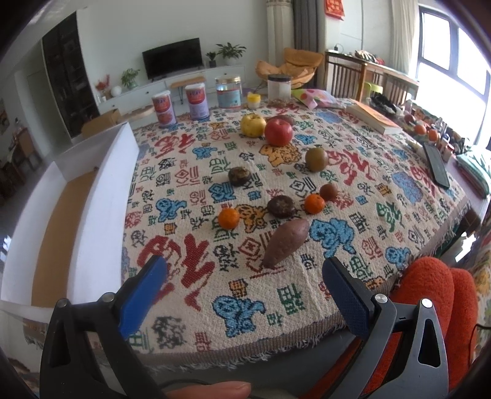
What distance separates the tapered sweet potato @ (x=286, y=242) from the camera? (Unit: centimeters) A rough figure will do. 22 centimeters.
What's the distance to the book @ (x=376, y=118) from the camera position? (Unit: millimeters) 484 millimeters.
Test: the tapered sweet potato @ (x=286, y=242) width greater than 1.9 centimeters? Yes.
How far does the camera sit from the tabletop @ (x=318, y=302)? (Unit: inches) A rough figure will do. 8 inches.
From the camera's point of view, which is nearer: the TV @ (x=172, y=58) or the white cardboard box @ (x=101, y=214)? The white cardboard box.
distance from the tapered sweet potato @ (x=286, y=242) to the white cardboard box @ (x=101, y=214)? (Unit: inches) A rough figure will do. 11 inches.
